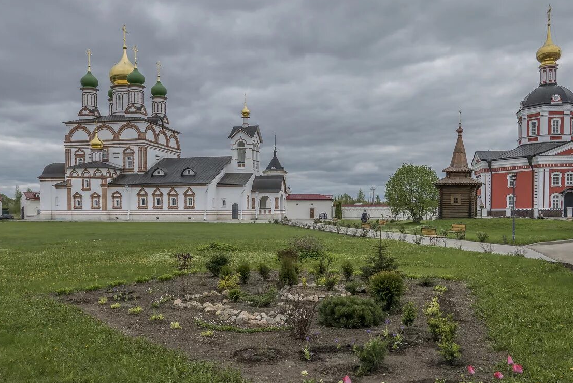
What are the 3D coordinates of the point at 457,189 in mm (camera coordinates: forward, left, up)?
(33388, -13417, 117)

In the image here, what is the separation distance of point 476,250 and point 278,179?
1261 inches

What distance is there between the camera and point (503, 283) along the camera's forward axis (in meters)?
9.27

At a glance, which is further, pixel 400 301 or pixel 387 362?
pixel 400 301

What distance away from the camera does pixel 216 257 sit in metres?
10.1

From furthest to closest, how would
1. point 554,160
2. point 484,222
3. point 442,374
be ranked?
point 554,160 → point 484,222 → point 442,374

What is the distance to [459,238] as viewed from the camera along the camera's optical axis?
21262 millimetres

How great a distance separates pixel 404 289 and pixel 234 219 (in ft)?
127

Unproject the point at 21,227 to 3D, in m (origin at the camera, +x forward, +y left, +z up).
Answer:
(32.67, 20.77, -2.81)

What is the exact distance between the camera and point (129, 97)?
168 ft

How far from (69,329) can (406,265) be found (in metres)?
9.21

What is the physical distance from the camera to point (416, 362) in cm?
484

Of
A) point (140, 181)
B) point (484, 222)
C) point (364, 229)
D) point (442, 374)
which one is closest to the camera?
point (442, 374)

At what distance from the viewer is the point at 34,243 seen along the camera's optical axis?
60.2 ft

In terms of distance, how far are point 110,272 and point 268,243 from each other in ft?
27.7

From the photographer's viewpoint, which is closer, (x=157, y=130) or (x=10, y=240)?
(x=10, y=240)

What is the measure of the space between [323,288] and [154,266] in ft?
17.5

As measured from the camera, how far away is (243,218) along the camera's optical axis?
1768 inches

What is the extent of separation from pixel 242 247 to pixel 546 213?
33883mm

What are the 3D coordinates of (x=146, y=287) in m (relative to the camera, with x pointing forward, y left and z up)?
(9.20, 3.07, -2.11)

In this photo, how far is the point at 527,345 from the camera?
529 cm

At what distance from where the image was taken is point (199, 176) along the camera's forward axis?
151 feet

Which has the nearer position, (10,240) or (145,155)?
(10,240)
